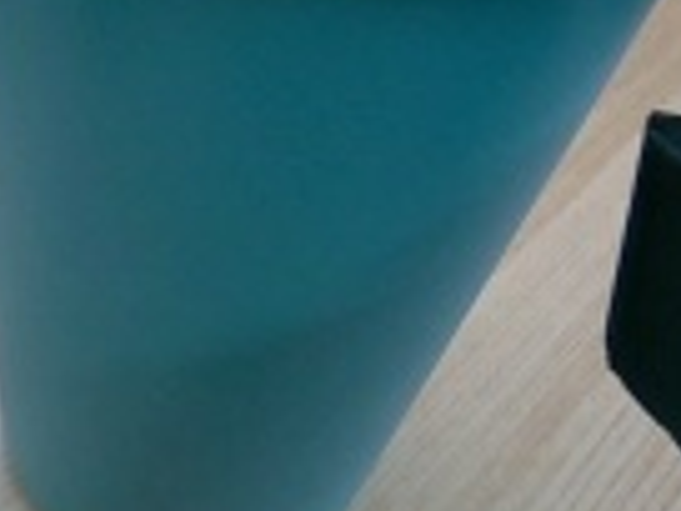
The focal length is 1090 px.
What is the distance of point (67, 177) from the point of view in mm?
104

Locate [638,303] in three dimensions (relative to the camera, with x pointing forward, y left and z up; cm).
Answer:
(10.8, -2.7, -0.4)

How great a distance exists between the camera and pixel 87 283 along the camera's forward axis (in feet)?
0.376

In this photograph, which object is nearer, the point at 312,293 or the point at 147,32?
the point at 147,32

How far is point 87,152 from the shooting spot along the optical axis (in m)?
0.100

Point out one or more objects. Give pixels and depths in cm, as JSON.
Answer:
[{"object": "cup", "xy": [262, 182], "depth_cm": 9.9}]

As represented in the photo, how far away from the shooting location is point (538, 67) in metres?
0.098

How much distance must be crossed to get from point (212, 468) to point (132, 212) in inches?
1.71

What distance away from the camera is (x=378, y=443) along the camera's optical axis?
5.97 inches

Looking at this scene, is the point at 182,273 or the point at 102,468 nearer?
the point at 182,273

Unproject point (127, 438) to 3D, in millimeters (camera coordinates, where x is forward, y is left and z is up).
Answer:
(132, 26, -22)

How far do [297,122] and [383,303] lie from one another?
2.9cm

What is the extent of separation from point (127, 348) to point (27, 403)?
0.094ft

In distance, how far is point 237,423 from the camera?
128mm

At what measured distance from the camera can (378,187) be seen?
10.2cm

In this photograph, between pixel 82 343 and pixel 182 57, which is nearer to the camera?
pixel 182 57

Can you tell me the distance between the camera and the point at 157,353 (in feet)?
0.390
